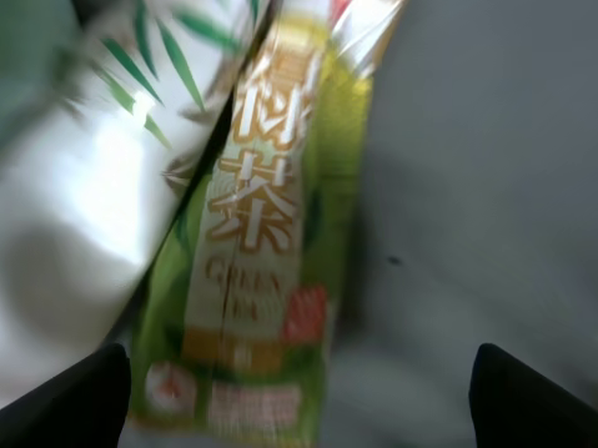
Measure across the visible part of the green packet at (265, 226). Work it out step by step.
True size ≈ 4.1 cm
Opposite edges: (179, 212), (347, 241)
Apparent size = √((347 − 179)² + (241 − 212)²) = 170 px
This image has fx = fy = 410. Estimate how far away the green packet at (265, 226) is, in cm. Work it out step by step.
Distance = focal length × true size ÷ apparent size = 410 × 4.1 ÷ 170 = 9.9 cm
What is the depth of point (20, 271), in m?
0.085
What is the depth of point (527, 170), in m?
0.141
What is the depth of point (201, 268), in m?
0.087
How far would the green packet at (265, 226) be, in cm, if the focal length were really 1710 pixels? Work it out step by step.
Distance = focal length × true size ÷ apparent size = 1710 × 4.1 ÷ 170 = 41.2 cm
